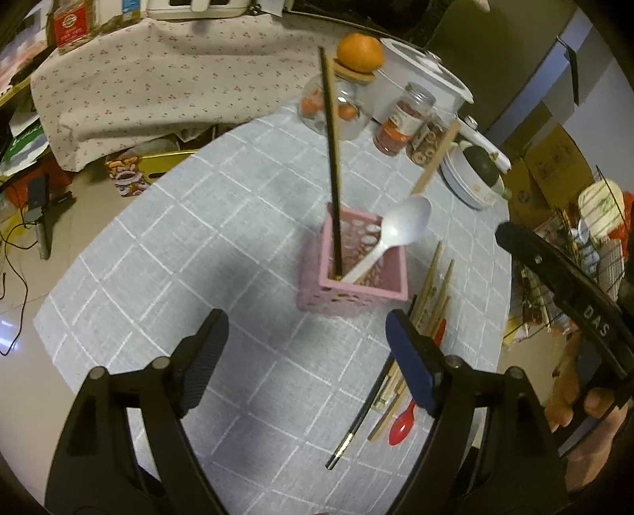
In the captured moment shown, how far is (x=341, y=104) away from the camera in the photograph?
0.360 m

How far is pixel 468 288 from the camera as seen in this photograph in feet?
1.134

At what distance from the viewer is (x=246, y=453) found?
6.94 inches

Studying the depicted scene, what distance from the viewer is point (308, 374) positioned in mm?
233

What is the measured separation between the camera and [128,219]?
0.246 metres

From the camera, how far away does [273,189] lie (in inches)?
12.59

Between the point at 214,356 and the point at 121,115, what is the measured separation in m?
0.567

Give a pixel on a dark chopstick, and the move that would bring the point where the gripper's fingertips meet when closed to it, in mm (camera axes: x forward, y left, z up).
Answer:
(331, 158), offset (40, -19, 102)

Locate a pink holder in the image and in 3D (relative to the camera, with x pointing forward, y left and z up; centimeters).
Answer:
(364, 290), at (18.0, -4.5, -3.1)

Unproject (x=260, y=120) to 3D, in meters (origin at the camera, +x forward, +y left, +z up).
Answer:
(0.381, 0.079, 0.227)

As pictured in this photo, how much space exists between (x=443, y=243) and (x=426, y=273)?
83 millimetres

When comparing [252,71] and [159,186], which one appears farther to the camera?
[252,71]

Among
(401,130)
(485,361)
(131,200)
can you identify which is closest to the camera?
(485,361)

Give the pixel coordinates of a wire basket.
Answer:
(594, 246)

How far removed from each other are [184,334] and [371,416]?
0.225 metres

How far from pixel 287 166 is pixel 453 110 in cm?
38.2

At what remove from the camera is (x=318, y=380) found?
0.232m

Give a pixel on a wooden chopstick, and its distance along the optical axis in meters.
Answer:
[436, 158], 0.180 meters

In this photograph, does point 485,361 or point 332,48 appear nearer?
point 485,361

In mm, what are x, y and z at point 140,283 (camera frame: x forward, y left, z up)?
(221, 182, -37)

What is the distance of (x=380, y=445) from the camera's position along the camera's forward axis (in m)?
0.208

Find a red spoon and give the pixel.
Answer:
(403, 420)

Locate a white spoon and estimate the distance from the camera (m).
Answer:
(408, 221), 0.192 m
